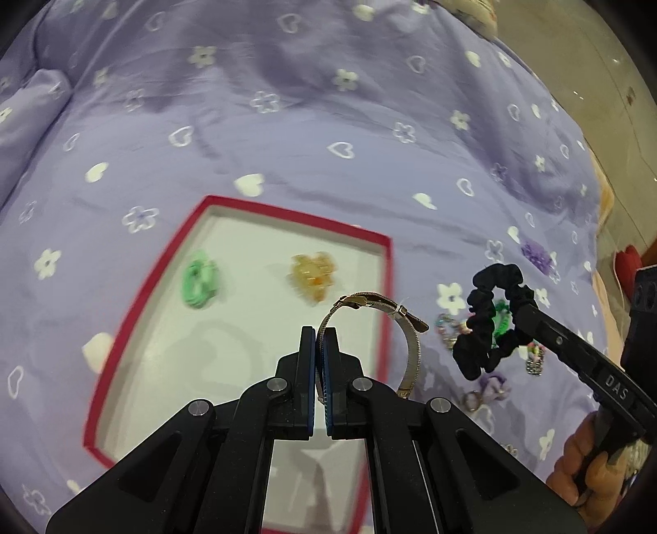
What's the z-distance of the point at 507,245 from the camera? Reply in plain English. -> About 35.0 cm from the camera.
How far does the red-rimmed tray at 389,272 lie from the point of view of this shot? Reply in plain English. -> 23.6 cm.
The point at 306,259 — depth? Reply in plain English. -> It's about 23.3 cm away.
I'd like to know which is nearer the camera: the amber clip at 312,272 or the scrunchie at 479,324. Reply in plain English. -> The scrunchie is closer to the camera.
